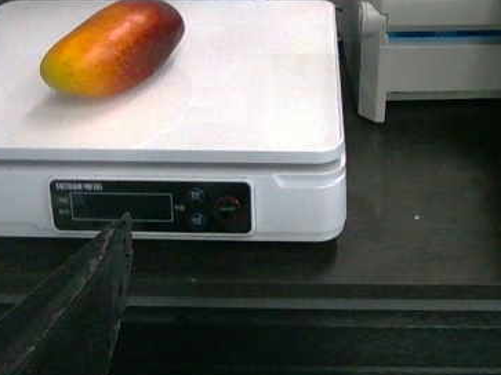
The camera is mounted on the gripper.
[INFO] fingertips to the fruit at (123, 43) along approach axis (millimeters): 283
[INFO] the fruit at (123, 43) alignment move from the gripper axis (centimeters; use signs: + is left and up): [+13.8, -8.5]
